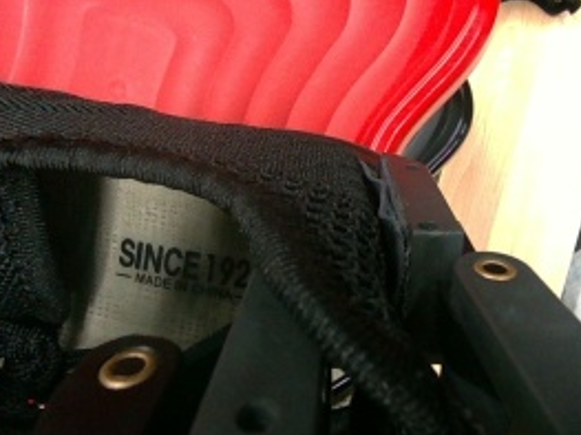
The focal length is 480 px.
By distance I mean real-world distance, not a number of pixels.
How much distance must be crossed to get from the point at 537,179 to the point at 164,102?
41.4 centimetres

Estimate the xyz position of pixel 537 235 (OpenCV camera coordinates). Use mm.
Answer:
(257, 18, 477)

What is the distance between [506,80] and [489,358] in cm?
50.2

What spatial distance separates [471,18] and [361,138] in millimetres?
72

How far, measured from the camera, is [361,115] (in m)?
0.22

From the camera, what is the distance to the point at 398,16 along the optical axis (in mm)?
216

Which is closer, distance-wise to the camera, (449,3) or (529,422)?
(529,422)

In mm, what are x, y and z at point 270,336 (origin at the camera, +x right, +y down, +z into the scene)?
(-3, 17, 69)

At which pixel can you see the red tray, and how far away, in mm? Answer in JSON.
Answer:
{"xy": [195, 14], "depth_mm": 204}

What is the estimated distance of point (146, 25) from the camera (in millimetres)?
201

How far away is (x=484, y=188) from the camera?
0.49m

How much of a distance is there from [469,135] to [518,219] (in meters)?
0.10

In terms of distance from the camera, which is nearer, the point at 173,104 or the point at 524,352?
the point at 524,352

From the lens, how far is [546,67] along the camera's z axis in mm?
479

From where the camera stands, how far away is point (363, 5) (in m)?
0.21

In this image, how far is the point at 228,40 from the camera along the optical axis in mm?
207

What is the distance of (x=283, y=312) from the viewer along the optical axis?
0.07m

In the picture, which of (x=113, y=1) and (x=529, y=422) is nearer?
(x=529, y=422)
